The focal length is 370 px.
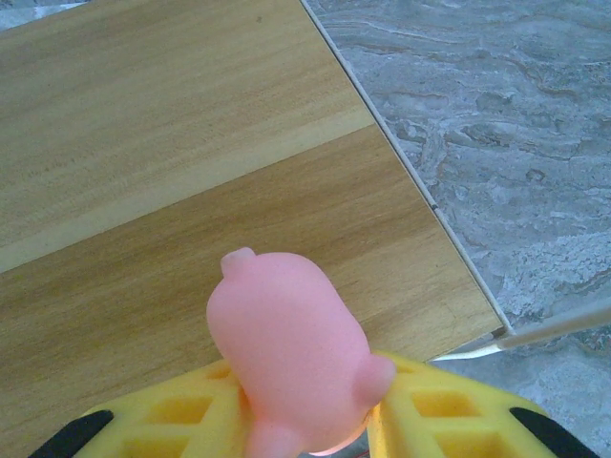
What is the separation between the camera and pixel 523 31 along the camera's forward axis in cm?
35.6

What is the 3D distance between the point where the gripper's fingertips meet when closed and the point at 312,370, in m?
0.027

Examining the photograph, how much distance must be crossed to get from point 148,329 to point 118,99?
93mm

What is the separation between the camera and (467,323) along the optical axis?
0.106 meters

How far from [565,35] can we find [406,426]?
431 mm

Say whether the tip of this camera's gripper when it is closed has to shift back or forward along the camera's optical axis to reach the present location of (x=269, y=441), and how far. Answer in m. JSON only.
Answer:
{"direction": "back", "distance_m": 0.027}

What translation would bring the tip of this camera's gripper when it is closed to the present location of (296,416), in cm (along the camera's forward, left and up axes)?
(-2.7, 0.3, 0.2)

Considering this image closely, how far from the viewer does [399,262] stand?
0.374 feet

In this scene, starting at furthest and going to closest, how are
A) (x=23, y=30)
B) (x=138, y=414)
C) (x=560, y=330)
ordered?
(x=560, y=330)
(x=23, y=30)
(x=138, y=414)

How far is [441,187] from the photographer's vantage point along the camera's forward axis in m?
0.300

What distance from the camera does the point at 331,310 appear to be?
73 millimetres

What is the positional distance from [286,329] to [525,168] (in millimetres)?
303

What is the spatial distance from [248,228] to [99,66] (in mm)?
101

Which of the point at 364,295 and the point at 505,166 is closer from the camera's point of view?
the point at 364,295

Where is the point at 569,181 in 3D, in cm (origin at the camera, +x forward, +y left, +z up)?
(29.5, -21.0, 3.8)

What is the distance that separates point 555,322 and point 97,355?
0.278 m

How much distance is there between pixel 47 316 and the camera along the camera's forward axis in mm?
115

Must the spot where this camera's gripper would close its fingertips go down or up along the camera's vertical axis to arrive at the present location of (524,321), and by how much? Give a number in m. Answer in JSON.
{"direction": "down", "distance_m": 0.029}

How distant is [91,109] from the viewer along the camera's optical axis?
5.71 inches

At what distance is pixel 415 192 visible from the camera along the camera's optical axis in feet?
0.401

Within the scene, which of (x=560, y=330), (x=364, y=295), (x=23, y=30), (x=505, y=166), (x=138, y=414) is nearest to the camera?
(x=138, y=414)

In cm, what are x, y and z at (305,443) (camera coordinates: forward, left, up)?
(6.7, 0.0, -3.9)

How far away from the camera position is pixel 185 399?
71 millimetres

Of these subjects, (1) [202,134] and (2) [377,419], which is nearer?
(2) [377,419]

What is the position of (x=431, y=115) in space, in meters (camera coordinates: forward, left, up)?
(0.327, -0.109, 0.100)

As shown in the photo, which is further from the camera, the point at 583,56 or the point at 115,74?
the point at 583,56

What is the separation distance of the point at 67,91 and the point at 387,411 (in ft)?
0.542
